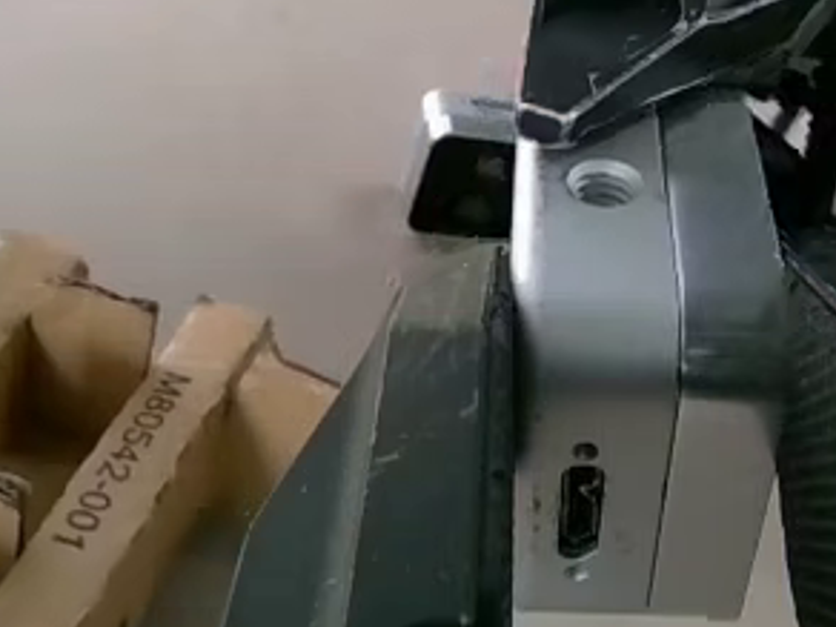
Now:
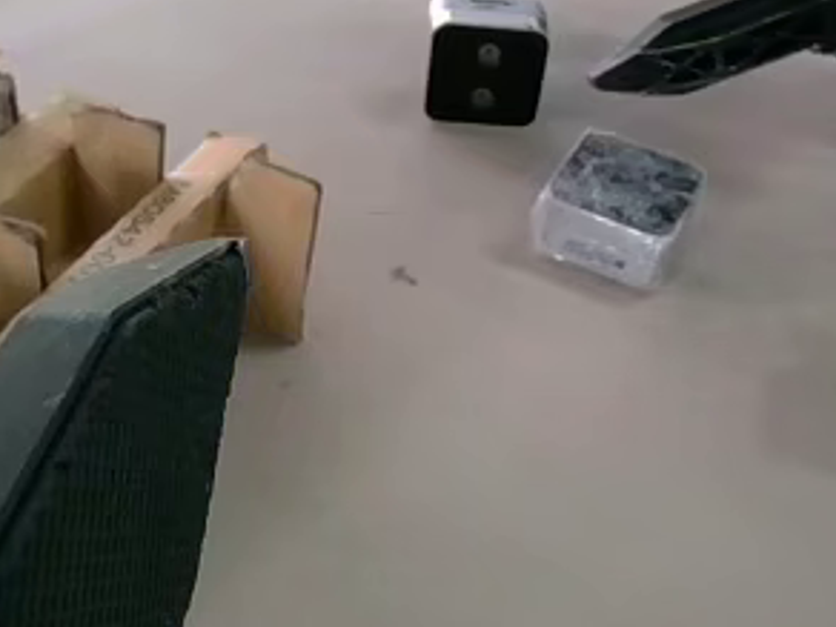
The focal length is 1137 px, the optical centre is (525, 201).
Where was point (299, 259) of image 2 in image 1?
hidden
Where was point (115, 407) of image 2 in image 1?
on the gripper
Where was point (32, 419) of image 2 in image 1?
on the gripper
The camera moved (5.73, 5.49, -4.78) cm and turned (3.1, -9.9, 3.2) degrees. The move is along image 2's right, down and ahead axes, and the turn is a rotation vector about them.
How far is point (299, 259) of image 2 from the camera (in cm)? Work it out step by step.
Same point in image 1: hidden, so can't triangulate
Depth ≈ 27.6 cm
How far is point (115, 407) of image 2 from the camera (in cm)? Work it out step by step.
Same point in image 1: it moves with the camera, so can't triangulate
Depth ≈ 7.3 cm
